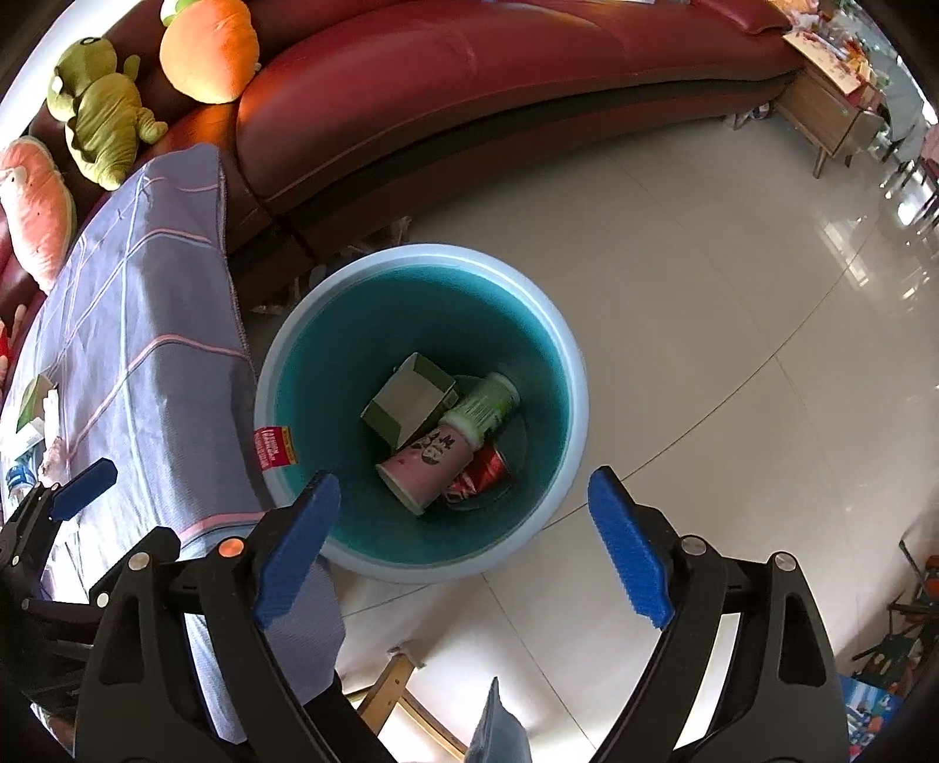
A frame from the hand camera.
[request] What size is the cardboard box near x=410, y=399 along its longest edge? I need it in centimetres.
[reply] 10 centimetres
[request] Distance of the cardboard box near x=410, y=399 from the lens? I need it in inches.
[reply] 15 inches
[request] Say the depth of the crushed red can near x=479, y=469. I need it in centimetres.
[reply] 39 centimetres
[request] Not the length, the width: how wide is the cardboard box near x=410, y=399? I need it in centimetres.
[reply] 7 centimetres
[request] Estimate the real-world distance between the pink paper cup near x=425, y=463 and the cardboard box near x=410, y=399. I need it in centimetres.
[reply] 7 centimetres
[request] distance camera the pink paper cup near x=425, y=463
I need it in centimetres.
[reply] 34 centimetres
